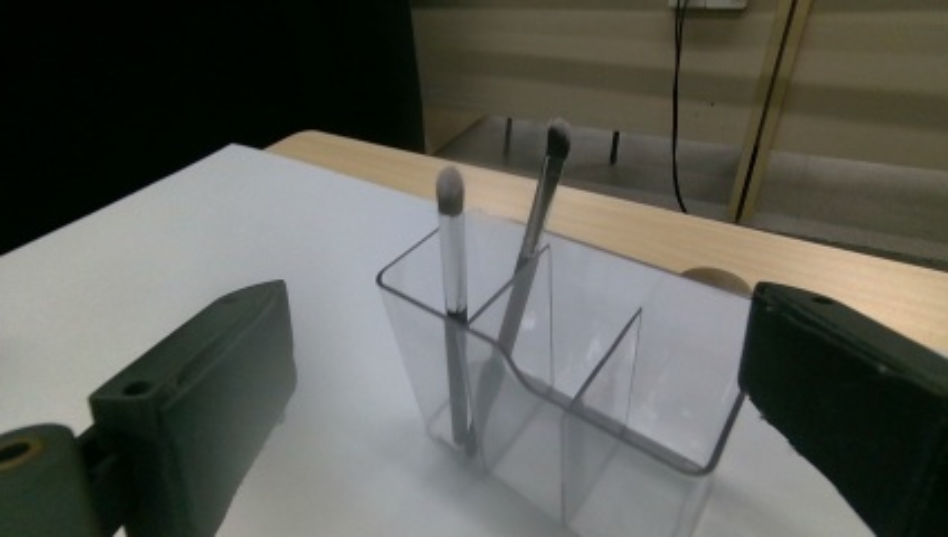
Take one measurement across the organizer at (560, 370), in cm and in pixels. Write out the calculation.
Real span ≈ 10.6 cm
Edge pixels: (510, 487), (590, 247)
Span in pixels = √((590 - 510)² + (487 - 247)²) = 253 px
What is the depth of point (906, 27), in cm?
99.4
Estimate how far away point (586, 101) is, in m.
1.456
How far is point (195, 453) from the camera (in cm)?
6.2
